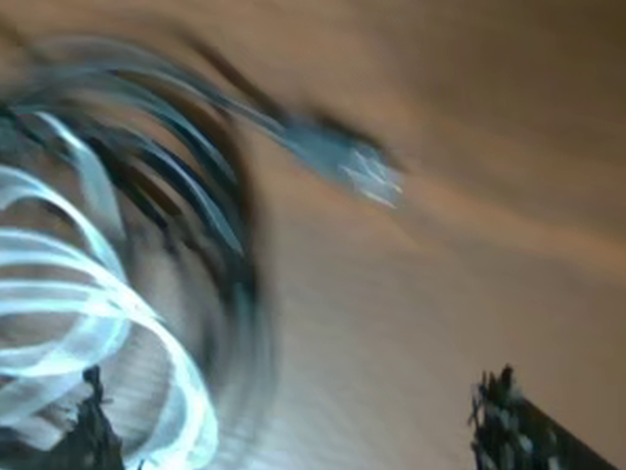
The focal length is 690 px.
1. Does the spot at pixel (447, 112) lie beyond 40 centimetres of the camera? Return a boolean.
false
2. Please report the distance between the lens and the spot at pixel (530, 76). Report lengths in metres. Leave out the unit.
0.247
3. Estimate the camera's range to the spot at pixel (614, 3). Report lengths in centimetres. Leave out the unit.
24.5
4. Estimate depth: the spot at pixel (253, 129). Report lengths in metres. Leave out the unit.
0.249
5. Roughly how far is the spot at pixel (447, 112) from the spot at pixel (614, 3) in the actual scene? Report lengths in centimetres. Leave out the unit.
7.0
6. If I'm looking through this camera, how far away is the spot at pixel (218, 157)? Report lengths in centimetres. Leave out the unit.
25.0
